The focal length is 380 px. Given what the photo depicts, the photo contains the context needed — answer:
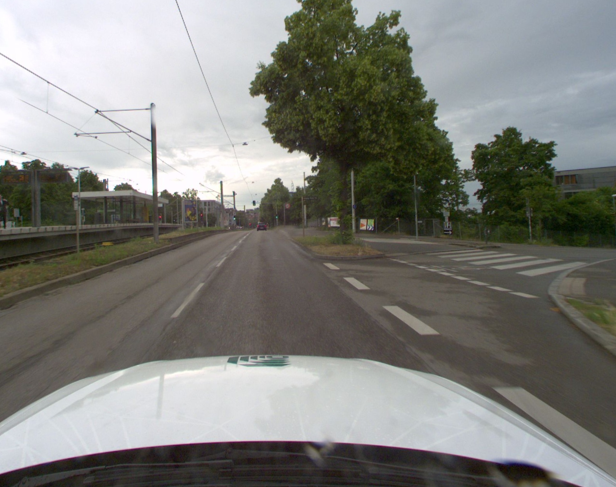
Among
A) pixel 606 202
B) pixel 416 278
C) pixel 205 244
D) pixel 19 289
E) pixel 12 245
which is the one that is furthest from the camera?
pixel 606 202

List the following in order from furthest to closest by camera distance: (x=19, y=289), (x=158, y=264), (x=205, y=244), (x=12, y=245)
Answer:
(x=205, y=244) > (x=12, y=245) > (x=158, y=264) > (x=19, y=289)

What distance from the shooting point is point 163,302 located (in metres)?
6.57

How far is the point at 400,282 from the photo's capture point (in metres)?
8.64

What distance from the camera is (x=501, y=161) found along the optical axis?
142 ft

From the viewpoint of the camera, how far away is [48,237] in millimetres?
16781

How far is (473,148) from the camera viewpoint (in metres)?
46.4

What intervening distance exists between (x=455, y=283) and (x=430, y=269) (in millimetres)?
2291

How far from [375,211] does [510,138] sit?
65.9 ft

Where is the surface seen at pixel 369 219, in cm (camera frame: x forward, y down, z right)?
(3702, -231, 562)

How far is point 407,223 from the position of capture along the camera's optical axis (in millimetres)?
37396

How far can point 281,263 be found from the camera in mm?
11923

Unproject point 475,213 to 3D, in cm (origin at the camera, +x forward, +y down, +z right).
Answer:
(4786, -368, 1937)

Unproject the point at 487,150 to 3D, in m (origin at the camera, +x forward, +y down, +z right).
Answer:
(43.61, -10.19, 19.15)

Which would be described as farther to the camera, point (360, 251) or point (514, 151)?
point (514, 151)

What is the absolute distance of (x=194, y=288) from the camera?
7805 mm

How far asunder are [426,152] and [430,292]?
10.4 meters

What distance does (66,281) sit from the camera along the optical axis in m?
8.35

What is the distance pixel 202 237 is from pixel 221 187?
26.9 m

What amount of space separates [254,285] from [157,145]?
1390 cm

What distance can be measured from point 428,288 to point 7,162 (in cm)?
9149

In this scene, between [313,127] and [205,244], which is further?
[205,244]
